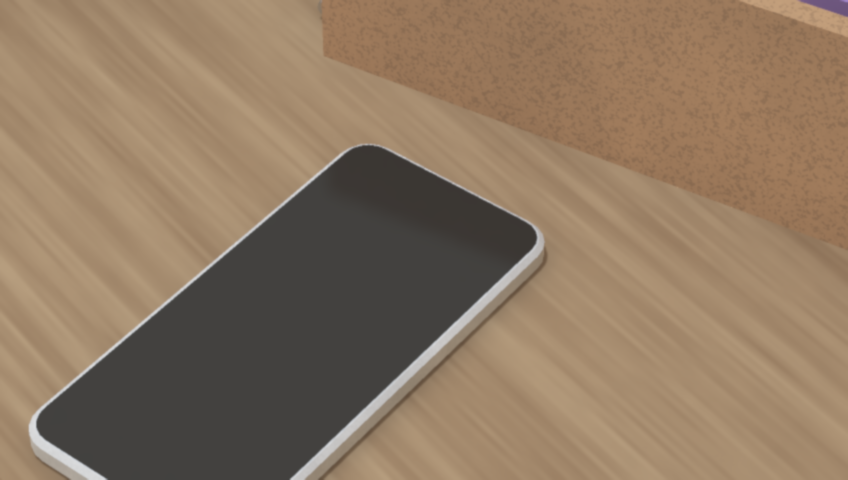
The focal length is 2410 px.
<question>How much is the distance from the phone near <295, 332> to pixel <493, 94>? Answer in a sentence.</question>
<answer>In the real scene, the phone near <295, 332> and pixel <493, 94> are separated by 11.3 centimetres, point to point.</answer>
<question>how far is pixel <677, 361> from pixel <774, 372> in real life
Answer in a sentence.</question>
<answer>From pixel <774, 372> to pixel <677, 361> it is 2.7 centimetres.</answer>
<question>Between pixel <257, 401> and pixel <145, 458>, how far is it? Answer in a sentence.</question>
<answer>The vector from pixel <145, 458> to pixel <257, 401> has a length of 3.4 centimetres.</answer>
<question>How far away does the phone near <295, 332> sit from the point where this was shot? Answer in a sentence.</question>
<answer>The camera sees the phone near <295, 332> at a depth of 65.8 centimetres.</answer>
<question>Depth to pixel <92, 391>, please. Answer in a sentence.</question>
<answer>The camera sees pixel <92, 391> at a depth of 64.2 centimetres.</answer>
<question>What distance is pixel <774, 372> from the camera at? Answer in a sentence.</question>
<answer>Relative to the camera, pixel <774, 372> sits at a depth of 65.9 centimetres.</answer>
